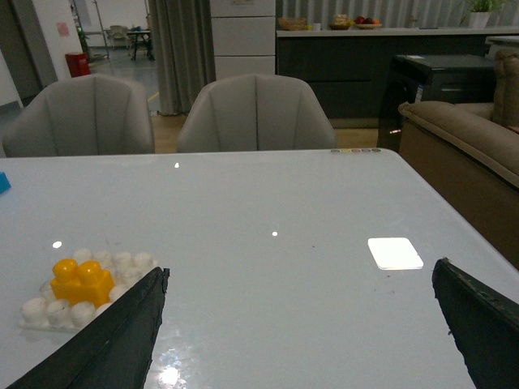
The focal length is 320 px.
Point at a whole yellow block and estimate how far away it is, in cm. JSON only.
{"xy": [83, 283], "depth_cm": 39.0}
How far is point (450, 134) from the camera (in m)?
1.207
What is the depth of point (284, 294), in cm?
44.2
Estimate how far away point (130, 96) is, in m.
0.970
